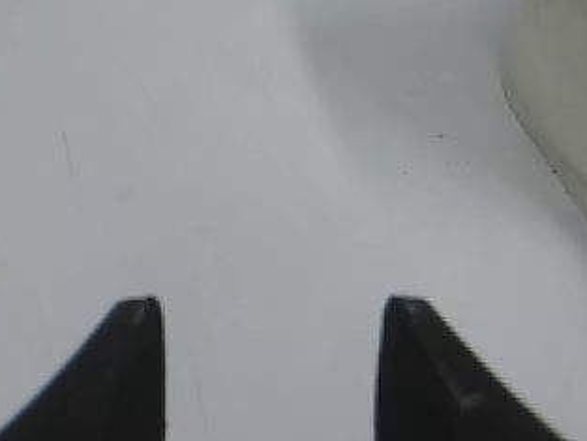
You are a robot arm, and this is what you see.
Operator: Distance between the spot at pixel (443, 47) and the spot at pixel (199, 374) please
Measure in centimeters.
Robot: 23.3
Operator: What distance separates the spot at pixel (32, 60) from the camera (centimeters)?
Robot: 51.5
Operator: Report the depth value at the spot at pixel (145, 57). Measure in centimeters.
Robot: 51.5
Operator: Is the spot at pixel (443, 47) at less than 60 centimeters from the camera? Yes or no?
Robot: yes
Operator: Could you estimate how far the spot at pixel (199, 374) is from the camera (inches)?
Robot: 15.8
